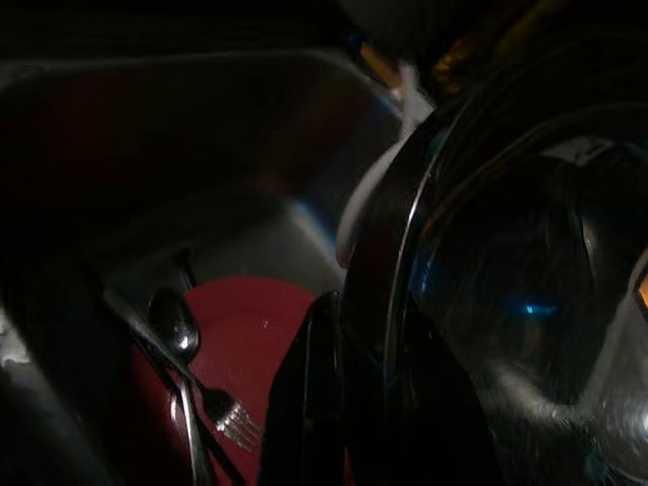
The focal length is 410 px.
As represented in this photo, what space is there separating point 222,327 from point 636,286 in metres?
0.300

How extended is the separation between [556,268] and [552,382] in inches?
1.65

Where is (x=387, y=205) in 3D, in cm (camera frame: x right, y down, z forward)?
(1.3, -0.6, 8.1)

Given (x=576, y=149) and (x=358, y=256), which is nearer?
(x=358, y=256)

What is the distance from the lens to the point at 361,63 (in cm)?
40.6

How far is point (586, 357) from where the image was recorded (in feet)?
0.509

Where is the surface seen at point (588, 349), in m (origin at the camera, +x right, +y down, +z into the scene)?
(0.102, 0.043, 0.156)

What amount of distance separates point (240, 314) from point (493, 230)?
29.2 cm

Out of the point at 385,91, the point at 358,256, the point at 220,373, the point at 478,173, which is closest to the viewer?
the point at 358,256

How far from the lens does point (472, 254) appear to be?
0.434 ft

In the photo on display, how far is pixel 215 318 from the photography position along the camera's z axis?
1.200ft

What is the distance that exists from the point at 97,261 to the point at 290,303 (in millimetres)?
180

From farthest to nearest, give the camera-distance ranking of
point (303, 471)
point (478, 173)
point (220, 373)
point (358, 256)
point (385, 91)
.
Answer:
1. point (385, 91)
2. point (220, 373)
3. point (478, 173)
4. point (358, 256)
5. point (303, 471)

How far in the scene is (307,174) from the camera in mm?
468

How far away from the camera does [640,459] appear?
0.147 meters

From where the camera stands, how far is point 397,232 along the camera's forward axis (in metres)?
0.076

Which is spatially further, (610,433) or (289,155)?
(289,155)

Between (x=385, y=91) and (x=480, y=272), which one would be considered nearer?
(x=480, y=272)

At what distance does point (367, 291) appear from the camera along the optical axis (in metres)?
0.080

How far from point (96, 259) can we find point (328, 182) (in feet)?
0.814

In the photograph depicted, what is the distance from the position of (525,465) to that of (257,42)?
321mm

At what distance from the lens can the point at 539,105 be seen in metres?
0.113

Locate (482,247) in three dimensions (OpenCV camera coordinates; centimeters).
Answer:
(5.2, 0.3, 13.4)
